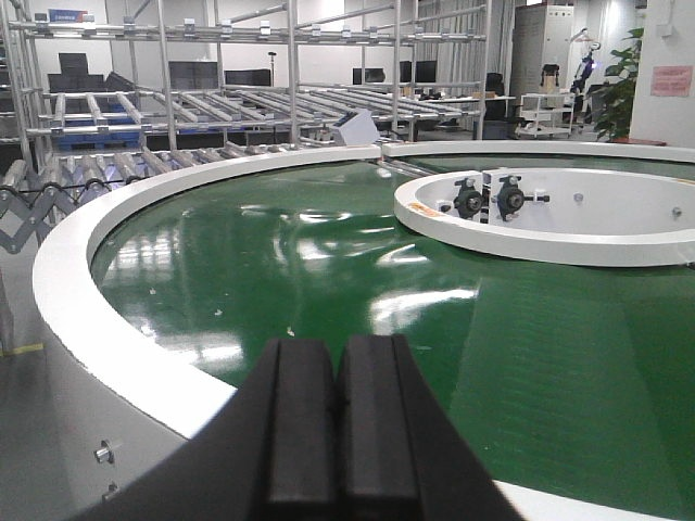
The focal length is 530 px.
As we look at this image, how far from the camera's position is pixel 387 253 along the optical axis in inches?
31.35

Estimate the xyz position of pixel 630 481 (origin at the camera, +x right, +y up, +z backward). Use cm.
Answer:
(19.0, -16.0, -35.6)

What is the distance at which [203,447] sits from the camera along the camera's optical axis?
0.273ft

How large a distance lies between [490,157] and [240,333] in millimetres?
1339

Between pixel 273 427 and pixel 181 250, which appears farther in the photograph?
pixel 181 250

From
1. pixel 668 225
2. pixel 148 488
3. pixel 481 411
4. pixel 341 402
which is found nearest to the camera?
pixel 148 488

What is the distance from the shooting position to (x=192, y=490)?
0.073m

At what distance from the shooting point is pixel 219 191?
1.228m

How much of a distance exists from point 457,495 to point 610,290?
660 millimetres

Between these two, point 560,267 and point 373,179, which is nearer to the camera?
point 560,267

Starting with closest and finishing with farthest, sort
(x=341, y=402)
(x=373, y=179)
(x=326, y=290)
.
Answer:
(x=341, y=402) < (x=326, y=290) < (x=373, y=179)

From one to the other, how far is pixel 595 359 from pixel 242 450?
498 millimetres

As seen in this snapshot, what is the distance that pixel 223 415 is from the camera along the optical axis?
0.311ft

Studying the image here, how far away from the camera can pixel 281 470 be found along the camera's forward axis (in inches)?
3.22

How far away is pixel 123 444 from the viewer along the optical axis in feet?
1.233

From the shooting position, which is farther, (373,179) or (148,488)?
(373,179)

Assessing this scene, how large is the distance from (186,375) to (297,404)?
315mm

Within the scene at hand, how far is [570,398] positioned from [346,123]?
1.729 metres

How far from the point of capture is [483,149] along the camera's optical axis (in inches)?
69.09

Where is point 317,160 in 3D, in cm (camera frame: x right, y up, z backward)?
(-6.6, 23.0, -157.9)

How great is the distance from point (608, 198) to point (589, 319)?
72.8 centimetres

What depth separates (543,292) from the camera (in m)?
0.653

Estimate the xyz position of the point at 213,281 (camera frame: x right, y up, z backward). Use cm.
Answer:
(-16.3, -5.6, -69.1)
